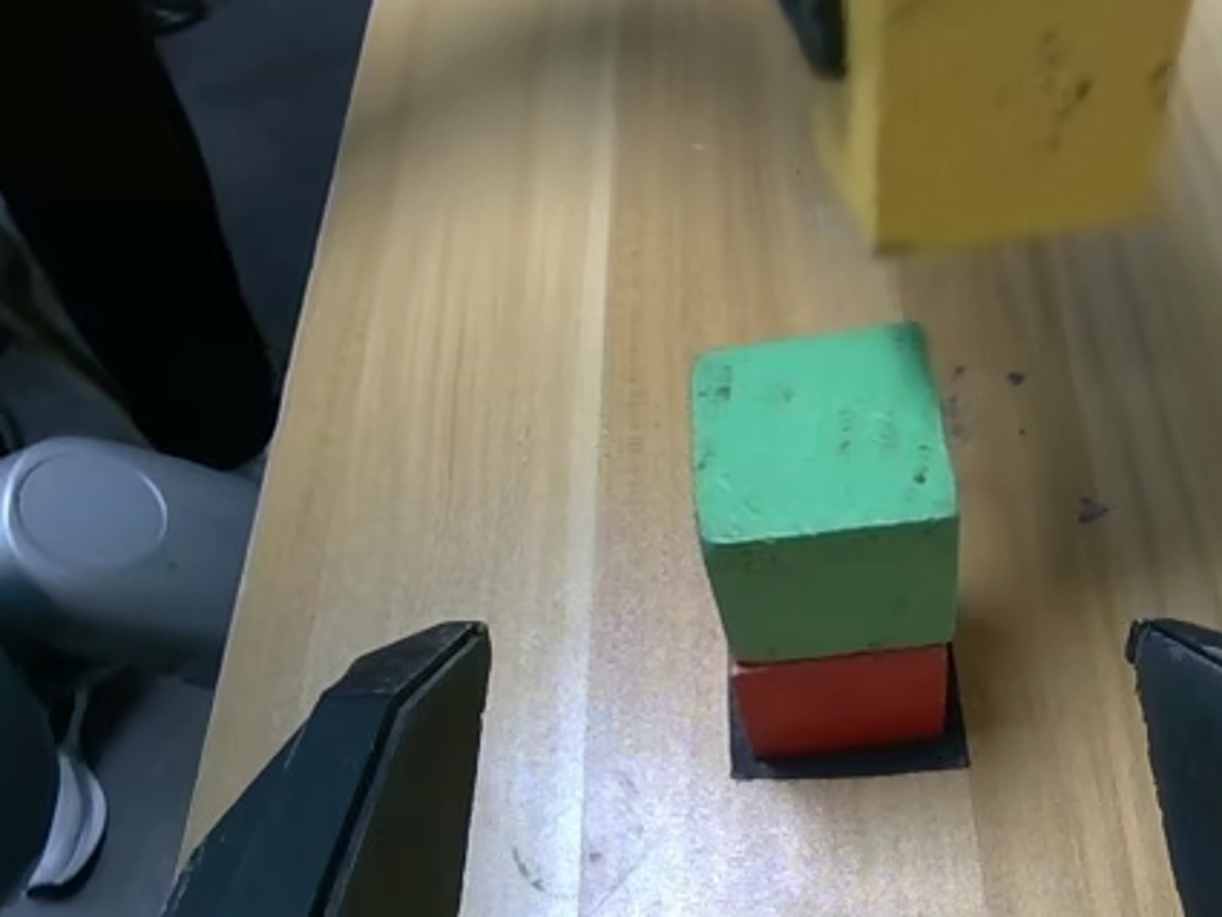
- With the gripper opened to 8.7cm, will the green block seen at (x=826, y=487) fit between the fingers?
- yes
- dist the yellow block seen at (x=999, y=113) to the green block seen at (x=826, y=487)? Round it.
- 6cm
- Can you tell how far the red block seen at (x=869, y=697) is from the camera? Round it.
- 21cm
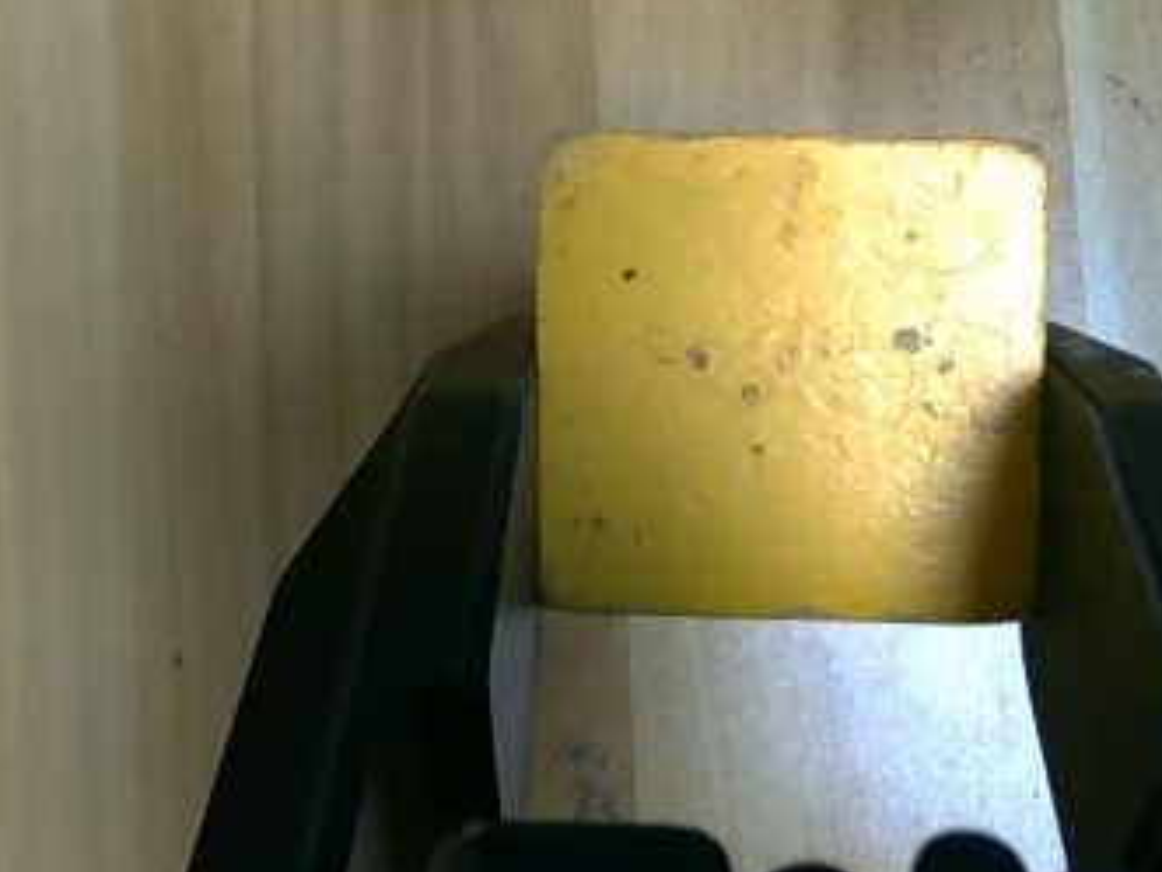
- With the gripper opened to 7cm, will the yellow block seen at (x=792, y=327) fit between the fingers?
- yes
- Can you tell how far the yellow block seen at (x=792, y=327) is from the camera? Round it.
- 11cm
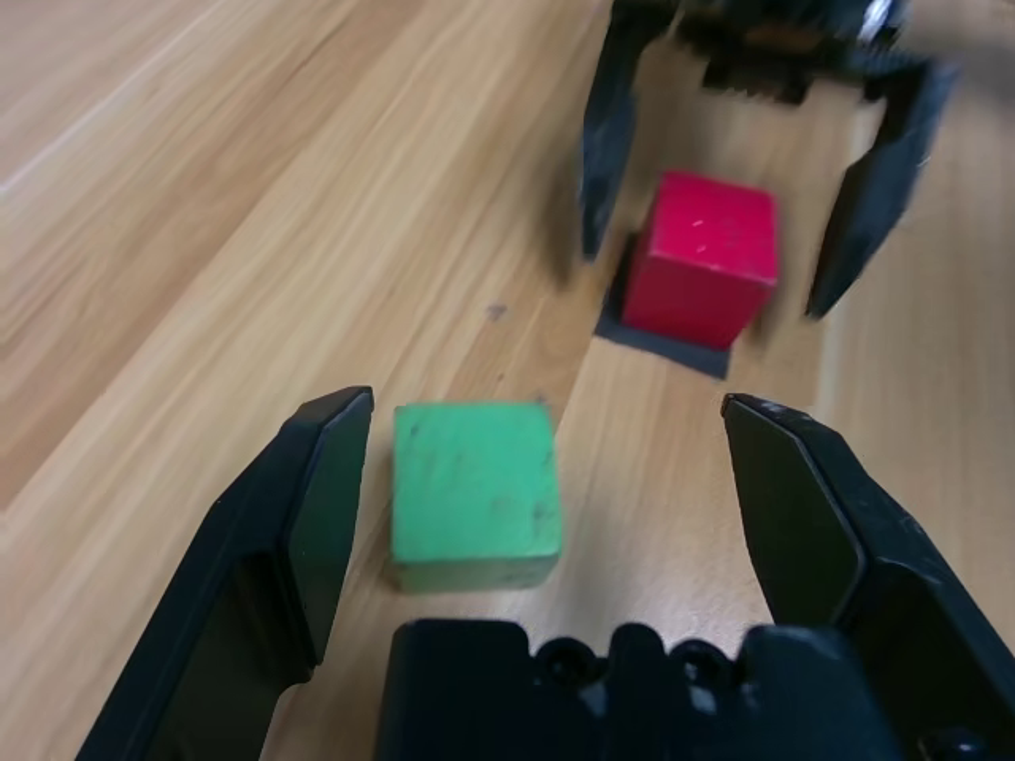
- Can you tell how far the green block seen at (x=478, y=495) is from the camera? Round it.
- 15cm
